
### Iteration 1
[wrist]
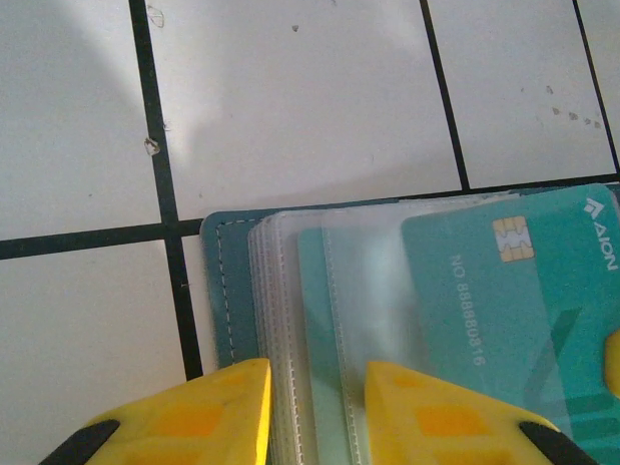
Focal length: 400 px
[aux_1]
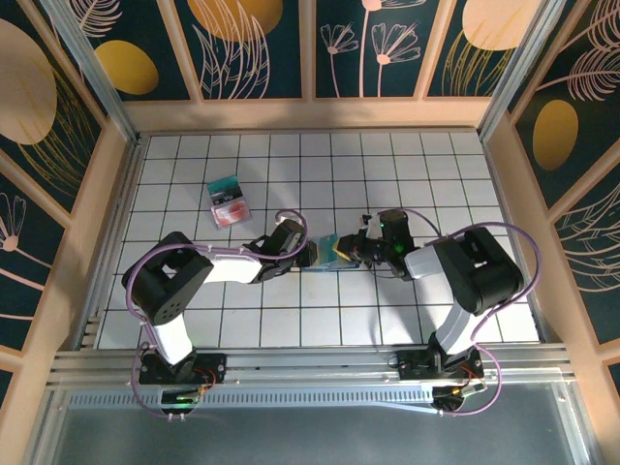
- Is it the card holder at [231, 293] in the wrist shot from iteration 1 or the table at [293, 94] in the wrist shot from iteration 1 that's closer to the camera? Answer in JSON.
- {"answer": "card holder"}

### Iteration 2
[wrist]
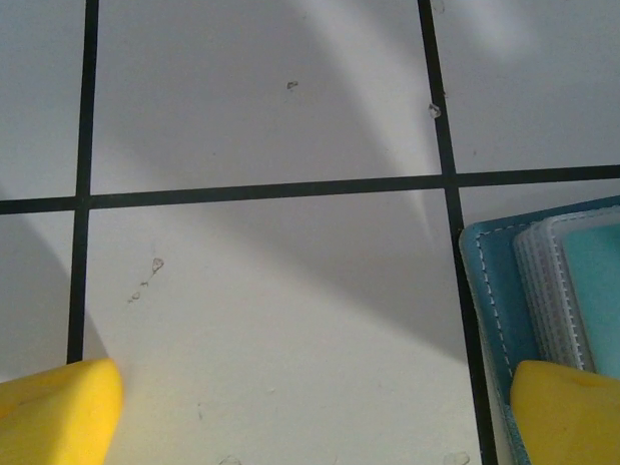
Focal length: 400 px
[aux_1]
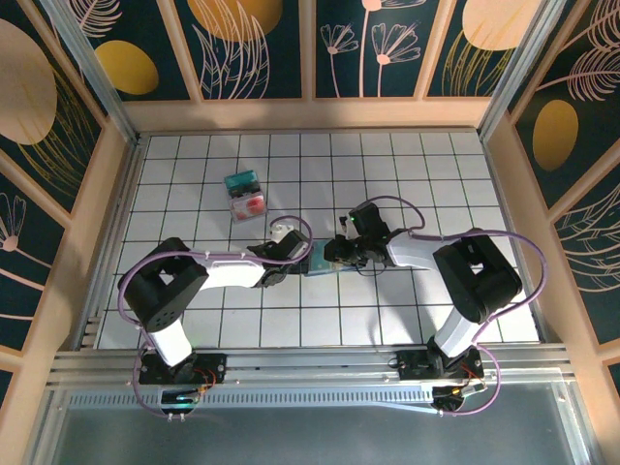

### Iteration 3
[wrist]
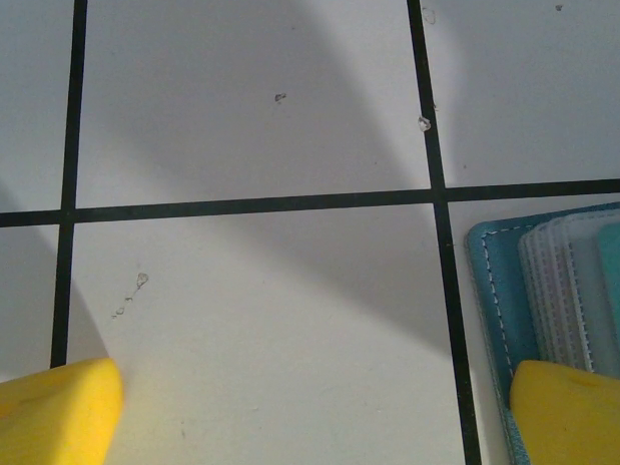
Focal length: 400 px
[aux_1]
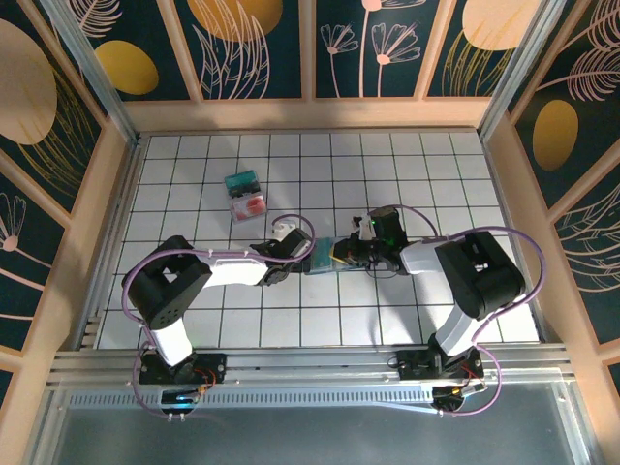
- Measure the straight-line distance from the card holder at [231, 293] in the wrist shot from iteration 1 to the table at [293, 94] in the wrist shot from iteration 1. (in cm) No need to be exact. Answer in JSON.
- {"answer_cm": 6}
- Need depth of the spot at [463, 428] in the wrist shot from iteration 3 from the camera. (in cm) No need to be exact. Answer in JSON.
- {"answer_cm": 9}
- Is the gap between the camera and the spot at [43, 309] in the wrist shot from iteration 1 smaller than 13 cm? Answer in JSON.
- {"answer": true}
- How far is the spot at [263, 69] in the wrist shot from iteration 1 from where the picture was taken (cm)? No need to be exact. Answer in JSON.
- {"answer_cm": 11}
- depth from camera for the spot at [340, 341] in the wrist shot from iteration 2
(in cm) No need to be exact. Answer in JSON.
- {"answer_cm": 10}
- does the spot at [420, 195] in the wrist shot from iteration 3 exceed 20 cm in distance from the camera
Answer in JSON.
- {"answer": false}
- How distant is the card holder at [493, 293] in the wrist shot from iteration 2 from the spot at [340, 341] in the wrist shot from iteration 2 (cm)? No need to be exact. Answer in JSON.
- {"answer_cm": 4}
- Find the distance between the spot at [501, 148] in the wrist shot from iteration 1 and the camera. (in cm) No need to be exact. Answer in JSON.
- {"answer_cm": 15}
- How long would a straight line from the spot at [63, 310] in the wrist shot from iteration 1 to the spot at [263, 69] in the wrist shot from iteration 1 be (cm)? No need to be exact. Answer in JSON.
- {"answer_cm": 8}
